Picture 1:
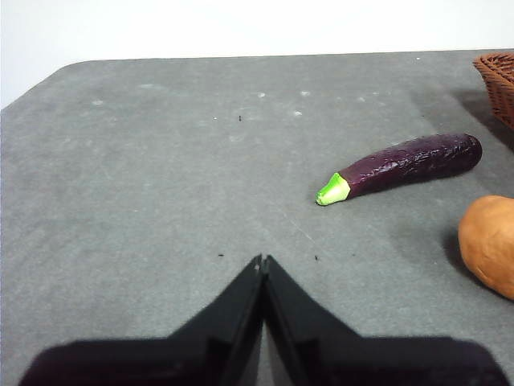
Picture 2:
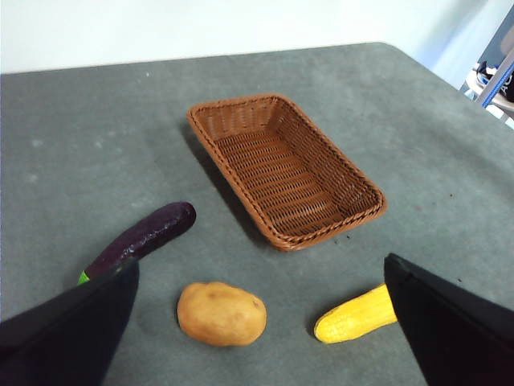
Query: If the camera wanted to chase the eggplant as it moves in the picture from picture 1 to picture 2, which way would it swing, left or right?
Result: Left
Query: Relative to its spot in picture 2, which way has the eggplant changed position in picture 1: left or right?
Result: Right
